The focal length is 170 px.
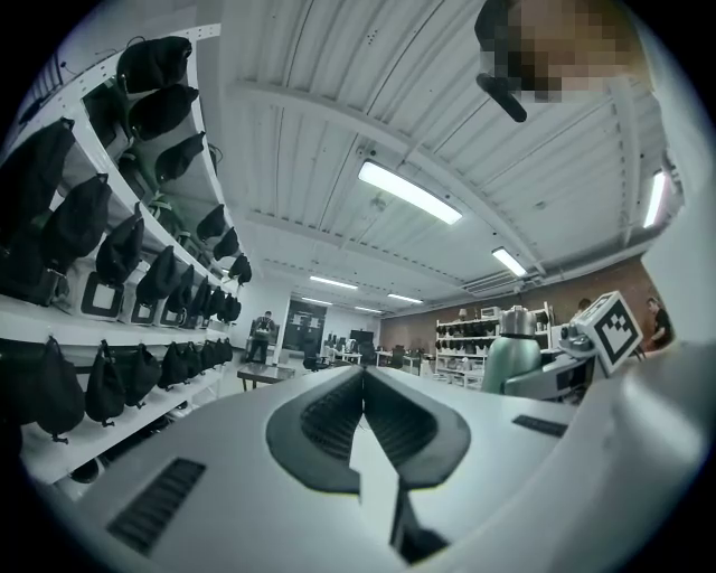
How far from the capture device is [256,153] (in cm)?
145.0

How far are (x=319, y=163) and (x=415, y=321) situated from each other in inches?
197.78

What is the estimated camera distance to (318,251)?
11.472 feet

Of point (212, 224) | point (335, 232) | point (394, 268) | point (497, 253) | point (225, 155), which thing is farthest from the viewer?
point (394, 268)

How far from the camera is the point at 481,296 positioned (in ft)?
12.72

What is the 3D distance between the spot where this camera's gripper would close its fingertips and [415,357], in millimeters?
5531

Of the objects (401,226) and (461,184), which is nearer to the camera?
(461,184)

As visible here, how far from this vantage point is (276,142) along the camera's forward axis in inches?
53.20

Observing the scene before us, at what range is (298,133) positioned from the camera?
1.28 meters

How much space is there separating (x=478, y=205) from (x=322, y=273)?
385.3 cm

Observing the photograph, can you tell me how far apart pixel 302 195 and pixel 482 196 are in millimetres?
2337

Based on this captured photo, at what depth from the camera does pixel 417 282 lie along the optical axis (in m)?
4.40

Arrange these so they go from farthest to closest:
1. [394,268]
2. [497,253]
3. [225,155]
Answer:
[394,268]
[497,253]
[225,155]

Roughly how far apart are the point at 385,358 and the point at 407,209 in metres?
5.03

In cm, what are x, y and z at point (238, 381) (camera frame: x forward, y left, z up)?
(238.8, 216.8, -170.4)

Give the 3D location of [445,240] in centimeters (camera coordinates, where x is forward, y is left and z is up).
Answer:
(265.9, -145.7, 78.2)

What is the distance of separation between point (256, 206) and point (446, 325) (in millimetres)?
5129

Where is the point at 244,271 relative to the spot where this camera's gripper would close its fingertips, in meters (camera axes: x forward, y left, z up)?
(1.357, 1.149, 0.194)

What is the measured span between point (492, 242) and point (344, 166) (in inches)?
105.15

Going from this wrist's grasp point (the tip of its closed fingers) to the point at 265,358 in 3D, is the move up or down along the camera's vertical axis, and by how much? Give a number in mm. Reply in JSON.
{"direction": "down", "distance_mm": 1930}

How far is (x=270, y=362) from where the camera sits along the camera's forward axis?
4.29 m

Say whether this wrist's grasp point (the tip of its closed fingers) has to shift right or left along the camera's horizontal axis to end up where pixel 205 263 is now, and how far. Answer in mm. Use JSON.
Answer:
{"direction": "left", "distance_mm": 1303}

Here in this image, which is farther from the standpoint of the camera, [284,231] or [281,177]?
[284,231]

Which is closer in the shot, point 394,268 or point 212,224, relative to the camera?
point 212,224

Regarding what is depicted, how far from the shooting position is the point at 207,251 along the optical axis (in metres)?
1.06

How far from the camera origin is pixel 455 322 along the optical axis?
4.15 meters

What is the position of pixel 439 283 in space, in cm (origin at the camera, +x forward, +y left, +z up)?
(427.0, -209.6, 5.3)
